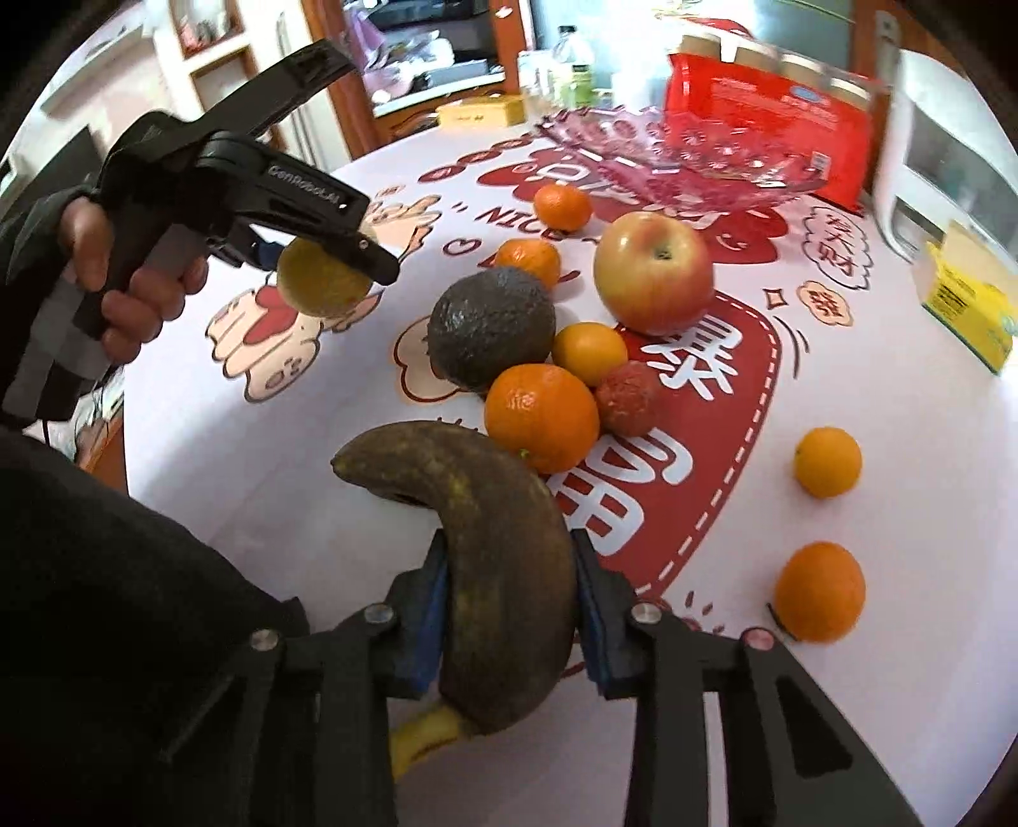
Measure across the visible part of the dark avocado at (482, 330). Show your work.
Real span ≈ 6.0 cm
Endpoints: (430, 358), (549, 295)
Span in the image = √((549 - 430)² + (358 - 295)²) = 135 px
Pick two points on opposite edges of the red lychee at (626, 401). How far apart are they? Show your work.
Real span ≈ 3.2 cm
Endpoints: (621, 437), (633, 361)
Span in the image = √((633 - 621)² + (437 - 361)²) = 77 px
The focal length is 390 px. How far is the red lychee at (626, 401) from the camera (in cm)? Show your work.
Depth = focal length × real span / span in the image = 390 × 3.2 / 77 = 16.2 cm
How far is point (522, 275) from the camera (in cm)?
17.2
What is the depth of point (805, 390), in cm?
17.0
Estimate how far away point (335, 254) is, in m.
0.167
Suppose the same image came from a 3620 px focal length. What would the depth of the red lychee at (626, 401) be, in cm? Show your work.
Depth = focal length × real span / span in the image = 3620 × 3.2 / 77 = 150.4 cm
